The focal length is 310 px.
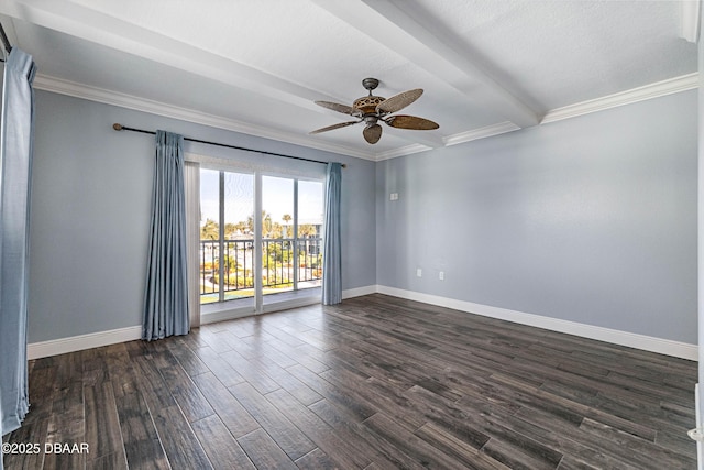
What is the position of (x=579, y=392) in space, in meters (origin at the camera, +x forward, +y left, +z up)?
(2.28, -1.67, -1.16)

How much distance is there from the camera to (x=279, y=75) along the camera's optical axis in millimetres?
2766

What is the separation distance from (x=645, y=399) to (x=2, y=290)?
423 centimetres

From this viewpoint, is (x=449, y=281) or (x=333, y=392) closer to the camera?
(x=333, y=392)

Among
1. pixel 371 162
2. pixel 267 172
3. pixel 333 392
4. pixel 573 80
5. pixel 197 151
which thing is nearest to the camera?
pixel 333 392

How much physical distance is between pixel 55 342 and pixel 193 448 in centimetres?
226

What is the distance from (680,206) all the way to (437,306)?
2.91 meters

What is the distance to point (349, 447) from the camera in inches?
67.3

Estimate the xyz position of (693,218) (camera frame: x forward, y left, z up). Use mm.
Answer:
(2832, -3133, 151)

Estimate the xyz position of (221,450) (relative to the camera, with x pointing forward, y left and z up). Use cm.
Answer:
(169, 71, -118)

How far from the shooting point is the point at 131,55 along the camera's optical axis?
244 centimetres

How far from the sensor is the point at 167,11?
6.51 feet

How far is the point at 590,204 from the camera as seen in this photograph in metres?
3.40

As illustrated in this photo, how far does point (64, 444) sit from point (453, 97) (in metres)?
4.00

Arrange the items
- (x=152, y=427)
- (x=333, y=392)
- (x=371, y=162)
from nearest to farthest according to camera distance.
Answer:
(x=152, y=427)
(x=333, y=392)
(x=371, y=162)

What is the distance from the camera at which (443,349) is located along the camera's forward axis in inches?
122

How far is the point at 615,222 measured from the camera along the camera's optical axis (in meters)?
3.25

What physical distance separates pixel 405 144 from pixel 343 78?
243 centimetres

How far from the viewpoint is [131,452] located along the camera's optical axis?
166 centimetres

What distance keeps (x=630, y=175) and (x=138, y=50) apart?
453 cm

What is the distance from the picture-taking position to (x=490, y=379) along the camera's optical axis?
97.7 inches

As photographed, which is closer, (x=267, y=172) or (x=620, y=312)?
(x=620, y=312)

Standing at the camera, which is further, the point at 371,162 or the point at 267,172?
the point at 371,162
